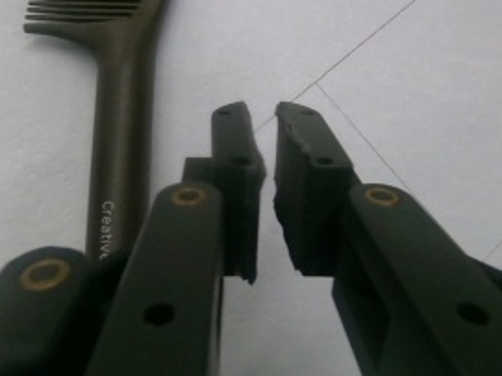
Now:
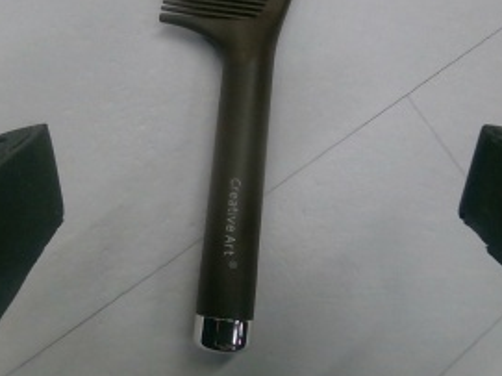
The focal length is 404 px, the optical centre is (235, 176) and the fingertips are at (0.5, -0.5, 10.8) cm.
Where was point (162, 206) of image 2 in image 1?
[45, 235]
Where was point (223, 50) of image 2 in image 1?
[96, 57]
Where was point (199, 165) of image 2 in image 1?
[83, 186]
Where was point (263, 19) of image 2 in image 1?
[140, 17]
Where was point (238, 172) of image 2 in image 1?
[112, 193]
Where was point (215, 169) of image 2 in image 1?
[91, 191]
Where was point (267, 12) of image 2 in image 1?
[144, 8]
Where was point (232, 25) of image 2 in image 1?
[104, 27]
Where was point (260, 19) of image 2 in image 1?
[136, 17]
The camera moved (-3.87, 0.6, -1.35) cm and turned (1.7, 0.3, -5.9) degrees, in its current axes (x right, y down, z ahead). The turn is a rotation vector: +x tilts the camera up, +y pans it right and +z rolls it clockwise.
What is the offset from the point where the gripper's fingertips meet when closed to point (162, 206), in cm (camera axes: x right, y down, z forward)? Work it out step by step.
Match in image 1: (45, 235)
Lens distortion: small
Corrected for the turn = (45, 235) rotated by (-1.7, -0.3, 5.9) degrees = (36, 227)
Shift in x = 36 - 162 = -126 px
Pixels from centre = 36 - 235 = -199 px
Depth = (focal length × move right - pixels from centre × move ahead) / shift = (404 × (-3.87) - (-199) × (-1.35)) / (-126) = (-1563.48 - 268.65) / (-126) = -1832.13 / (-126) = 14.5 cm
Right of the camera = (x - centre x) × depth / focal length = (162 - 235) × 14.5 / 404 = -2.6 cm
Down from the camera = (y - centre y) × depth / focal length = (206 - 176) × 14.5 / 404 = 1.1 cm
From the fingertips = (right, down, depth) - fingertips = (-2.6, 1.1, 14.5) - (0.5, -0.5, 10.8) = (-3.1, 1.6, 3.7) cm
Would the fingertips close on that exact spot? no
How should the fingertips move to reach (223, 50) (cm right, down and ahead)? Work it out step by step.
Match in image 1: (96, 57)
Lens distortion: small
Corrected for the turn = (96, 57) rotated by (-1.7, -0.3, 5.9) degrees = (107, 56)
Shift in x = 107 - 223 = -116 px
Pixels from centre = 107 - 235 = -128 px
Depth = (focal length × move right - pixels from centre × move ahead) / shift = (404 × (-3.87) - (-128) × (-1.35)) / (-116) = (-1563.48 - 172.8) / (-116) = -1736.28 / (-116) = 15.0 cm
Right of the camera = (x - centre x) × depth / focal length = (223 - 235) × 15.0 / 404 = -0.4 cm
Down from the camera = (y - centre y) × depth / focal length = (50 - 176) × 15.0 / 404 = -4.7 cm
From the fingertips = (right, down, depth) - fingertips = (-0.4, -4.7, 15.0) - (0.5, -0.5, 10.8) = (-0.9, -4.2, 4.2) cm
Would the fingertips close on that exact spot? no
